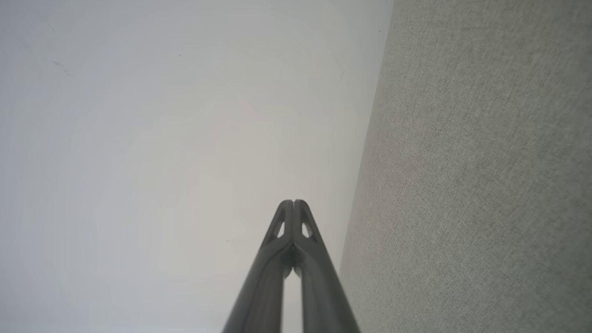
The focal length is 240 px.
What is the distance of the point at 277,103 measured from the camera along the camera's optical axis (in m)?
0.474

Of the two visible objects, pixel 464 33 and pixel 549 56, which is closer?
pixel 549 56

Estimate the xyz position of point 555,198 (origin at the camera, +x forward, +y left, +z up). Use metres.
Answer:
(0.112, -0.127, -0.016)

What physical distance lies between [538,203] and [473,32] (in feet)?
0.393

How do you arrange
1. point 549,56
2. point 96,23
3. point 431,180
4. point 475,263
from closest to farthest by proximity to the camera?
point 549,56
point 475,263
point 431,180
point 96,23

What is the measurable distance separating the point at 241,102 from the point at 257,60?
3.30 inches

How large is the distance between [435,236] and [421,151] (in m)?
0.078

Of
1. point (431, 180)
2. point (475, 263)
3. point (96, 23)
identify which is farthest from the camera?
point (96, 23)

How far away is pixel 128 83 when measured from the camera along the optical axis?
1.404 ft

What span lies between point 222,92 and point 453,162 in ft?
1.330

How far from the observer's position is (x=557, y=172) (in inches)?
4.37

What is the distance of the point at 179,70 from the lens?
0.432 metres

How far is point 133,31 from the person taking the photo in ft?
1.298

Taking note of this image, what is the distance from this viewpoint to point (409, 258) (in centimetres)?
24.4

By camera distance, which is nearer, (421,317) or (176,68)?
(421,317)

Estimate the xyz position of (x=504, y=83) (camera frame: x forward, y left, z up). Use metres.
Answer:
(0.138, -0.124, 0.049)

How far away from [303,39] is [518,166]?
408 mm

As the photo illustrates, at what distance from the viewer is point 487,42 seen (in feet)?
0.492

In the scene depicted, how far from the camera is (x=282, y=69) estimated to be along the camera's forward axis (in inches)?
17.82

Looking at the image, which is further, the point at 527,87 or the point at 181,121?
the point at 181,121

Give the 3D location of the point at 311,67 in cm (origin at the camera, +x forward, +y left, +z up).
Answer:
(45.8, -2.9, 19.1)

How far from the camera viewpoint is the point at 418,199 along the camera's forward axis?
23.0 cm

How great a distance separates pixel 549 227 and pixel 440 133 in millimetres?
103
